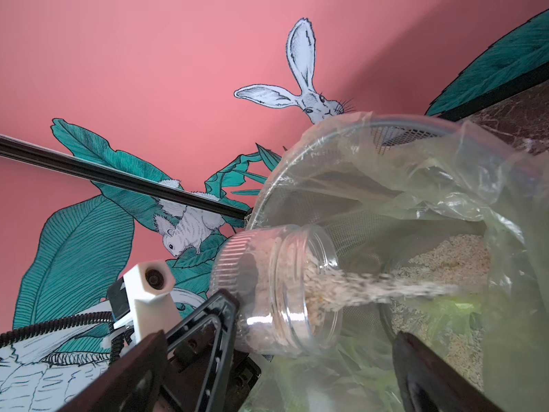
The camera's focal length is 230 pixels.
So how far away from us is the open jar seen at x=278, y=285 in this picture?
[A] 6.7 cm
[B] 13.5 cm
B
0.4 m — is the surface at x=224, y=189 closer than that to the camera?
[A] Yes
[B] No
B
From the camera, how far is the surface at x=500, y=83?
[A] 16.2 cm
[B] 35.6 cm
B
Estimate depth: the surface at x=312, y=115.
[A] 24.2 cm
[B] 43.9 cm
B
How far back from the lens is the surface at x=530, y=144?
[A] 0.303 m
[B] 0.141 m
A
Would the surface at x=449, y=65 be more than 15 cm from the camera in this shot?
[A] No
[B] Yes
B
